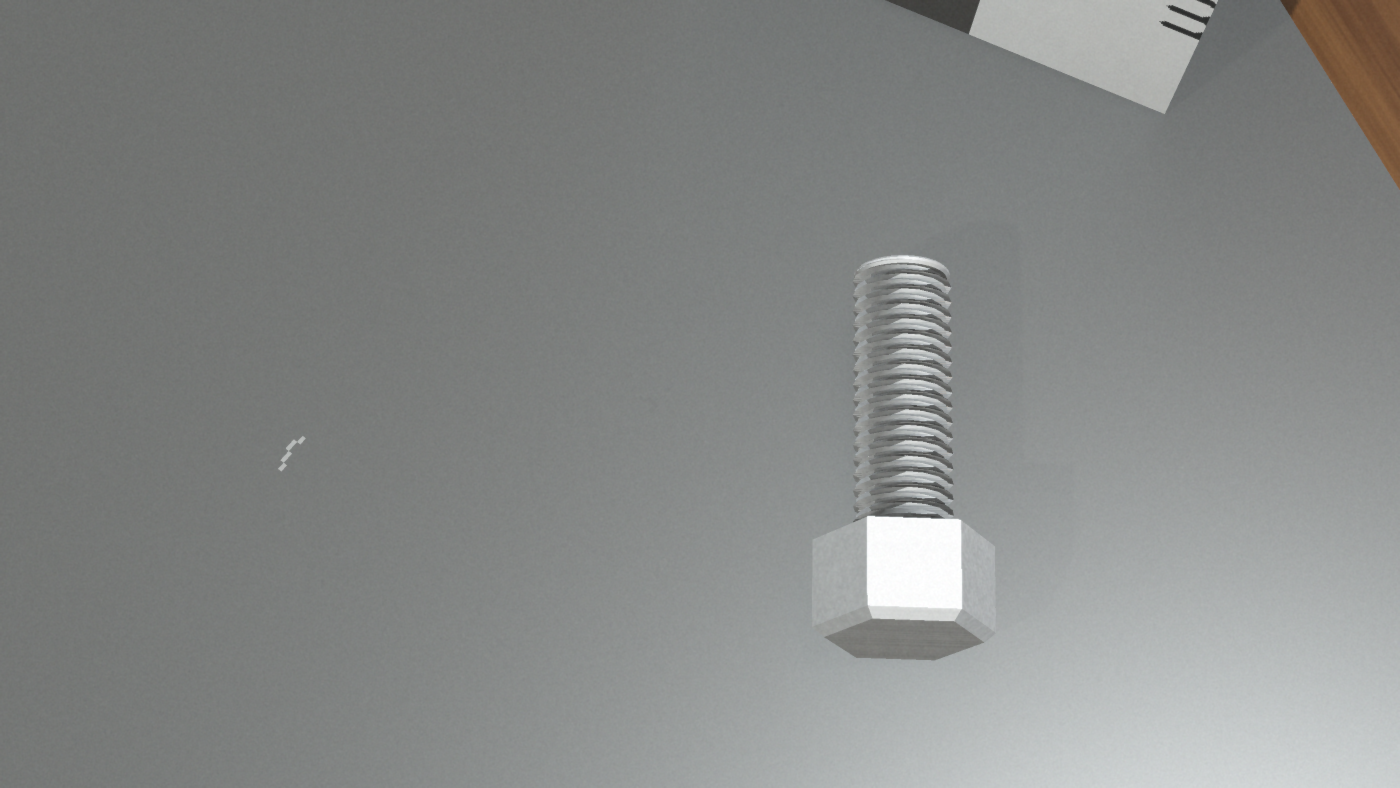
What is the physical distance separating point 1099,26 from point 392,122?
0.118 meters

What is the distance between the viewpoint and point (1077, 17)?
1.923ft

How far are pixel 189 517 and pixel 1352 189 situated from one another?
0.201 m

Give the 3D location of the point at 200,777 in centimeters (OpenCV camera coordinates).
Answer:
(-7.7, 5.9, 55.3)

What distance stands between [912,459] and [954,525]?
1.5cm

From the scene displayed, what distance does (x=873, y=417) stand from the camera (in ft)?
1.851

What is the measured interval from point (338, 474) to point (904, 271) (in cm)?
9.6

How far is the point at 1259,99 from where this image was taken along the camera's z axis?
1.991ft

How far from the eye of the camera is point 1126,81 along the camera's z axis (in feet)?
1.965

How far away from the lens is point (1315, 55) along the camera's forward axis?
0.610 m

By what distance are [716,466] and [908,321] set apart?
39 mm

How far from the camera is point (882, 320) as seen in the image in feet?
1.861

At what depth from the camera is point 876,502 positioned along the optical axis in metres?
0.560

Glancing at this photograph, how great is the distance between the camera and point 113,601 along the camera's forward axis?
562 millimetres

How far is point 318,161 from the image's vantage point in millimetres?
590

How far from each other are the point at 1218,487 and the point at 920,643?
2.38 inches

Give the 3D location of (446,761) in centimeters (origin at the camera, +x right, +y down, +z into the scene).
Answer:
(-3.9, 5.7, 55.7)

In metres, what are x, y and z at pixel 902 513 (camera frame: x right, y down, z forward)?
(0.031, 0.019, 0.557)
